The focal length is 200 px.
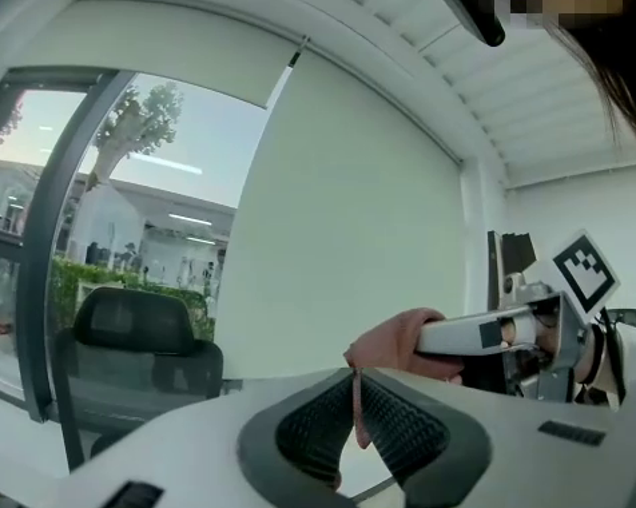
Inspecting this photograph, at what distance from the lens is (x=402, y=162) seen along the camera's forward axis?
1.232m

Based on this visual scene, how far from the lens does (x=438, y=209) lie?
1.362 m

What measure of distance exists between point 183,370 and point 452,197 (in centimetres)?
202.6

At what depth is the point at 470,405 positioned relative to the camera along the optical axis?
4.7cm

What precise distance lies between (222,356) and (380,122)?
152.6cm

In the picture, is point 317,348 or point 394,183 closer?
point 317,348

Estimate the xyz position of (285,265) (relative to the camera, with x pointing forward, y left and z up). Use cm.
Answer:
(83.2, 13.4, -4.6)

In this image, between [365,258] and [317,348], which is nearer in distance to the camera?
[317,348]

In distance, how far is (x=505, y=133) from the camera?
1411 mm

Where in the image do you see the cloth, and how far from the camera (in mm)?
(392,337), 151 mm

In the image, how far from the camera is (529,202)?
1.694 meters

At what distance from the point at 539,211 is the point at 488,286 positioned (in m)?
1.584

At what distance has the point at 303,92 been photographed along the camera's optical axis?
96.9cm

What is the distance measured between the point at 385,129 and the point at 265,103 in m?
0.785

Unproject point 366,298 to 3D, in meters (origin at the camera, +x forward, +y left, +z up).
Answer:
(0.978, -0.243, -0.227)

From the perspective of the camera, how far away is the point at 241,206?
79.1 centimetres

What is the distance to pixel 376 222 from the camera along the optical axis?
41.85 inches

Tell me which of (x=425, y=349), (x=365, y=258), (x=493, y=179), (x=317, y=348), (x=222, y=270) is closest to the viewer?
(x=425, y=349)
